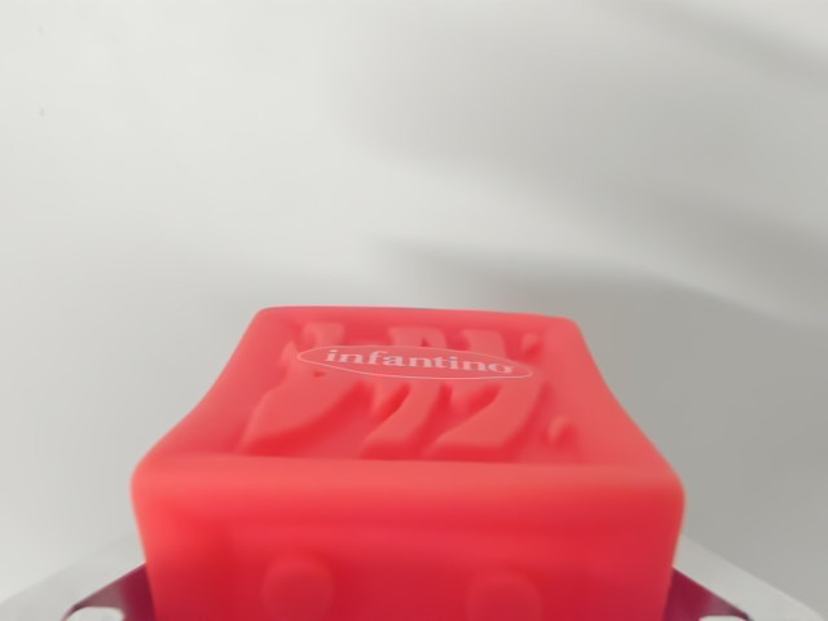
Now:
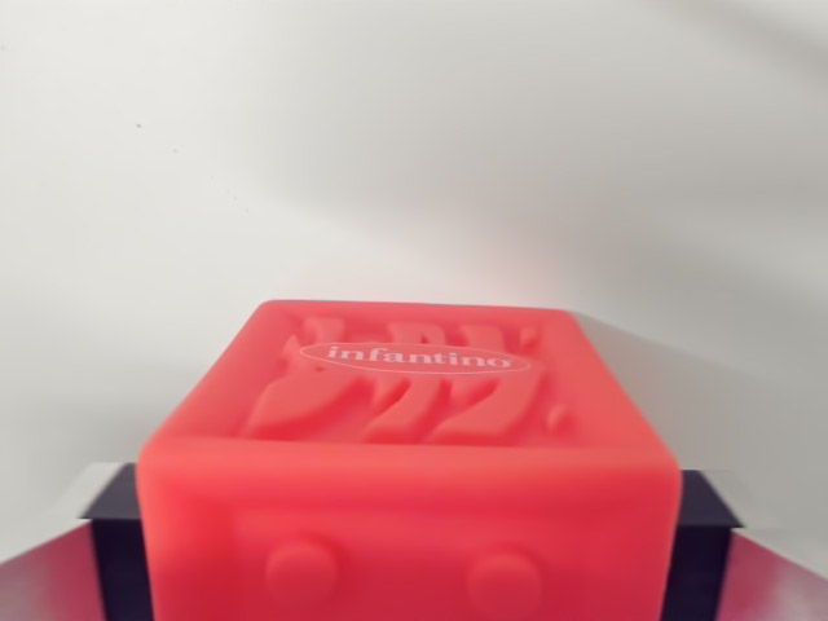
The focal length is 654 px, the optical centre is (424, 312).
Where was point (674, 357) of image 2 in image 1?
[585, 305]
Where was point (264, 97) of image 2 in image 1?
[324, 161]
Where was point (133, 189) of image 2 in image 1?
[247, 220]
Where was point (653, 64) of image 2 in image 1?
[555, 127]
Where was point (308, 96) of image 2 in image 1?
[350, 159]
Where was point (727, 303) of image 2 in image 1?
[614, 268]
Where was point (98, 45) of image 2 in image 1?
[225, 137]
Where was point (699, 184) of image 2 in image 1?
[589, 197]
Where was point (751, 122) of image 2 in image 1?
[617, 158]
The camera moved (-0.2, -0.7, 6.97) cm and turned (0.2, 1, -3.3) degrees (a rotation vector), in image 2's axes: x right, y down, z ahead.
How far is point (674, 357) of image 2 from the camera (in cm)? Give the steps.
In image 1: (585, 305)
Lens distortion: small
Without the rotation = (585, 305) rotated by (-0.2, -1, 3.3) degrees = (573, 316)
Disparity in x = 573 - 674 = -101 px
Pixels from centre = 573 - 424 = 149 px
Depth = (focal length * move right - pixels from centre * move ahead) / disparity = (654 * (-0.2) - 149 * 6.97) / (-101) = (-130.8 - 1038.53) / (-101) = -1169.33 / (-101) = 11.6 cm
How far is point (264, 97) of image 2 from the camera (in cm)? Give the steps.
In image 1: (324, 161)
Lens distortion: small
Without the rotation = (324, 161) rotated by (-0.2, -1, 3.3) degrees = (321, 157)
Disparity in y = 157 - 97 = 60 px
Pixels from centre = 157 - 312 = -155 px
Depth = (focal length * move down - pixels from centre * move ahead) / disparity = (654 * (-0.7) - (-155) * 6.97) / 60 = (-457.8 - (-1080.35)) / 60 = 622.55 / 60 = 10.4 cm
